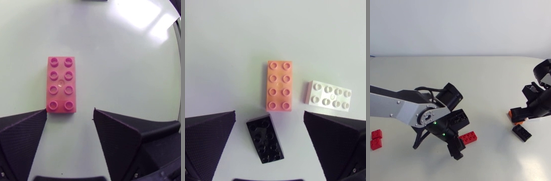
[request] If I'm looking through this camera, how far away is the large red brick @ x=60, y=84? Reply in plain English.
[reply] Roughly 4.6 inches.
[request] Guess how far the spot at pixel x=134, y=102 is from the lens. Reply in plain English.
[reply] The depth is 6.1 inches.
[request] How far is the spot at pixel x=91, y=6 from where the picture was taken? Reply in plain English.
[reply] Close to 6.9 inches.
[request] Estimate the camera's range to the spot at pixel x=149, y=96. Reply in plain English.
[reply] Estimated at 6.5 inches.
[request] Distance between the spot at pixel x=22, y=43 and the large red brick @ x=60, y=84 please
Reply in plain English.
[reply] About 3.6 inches apart.
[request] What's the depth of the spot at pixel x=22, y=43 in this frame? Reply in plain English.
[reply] It's roughly 5.2 inches from the lens.
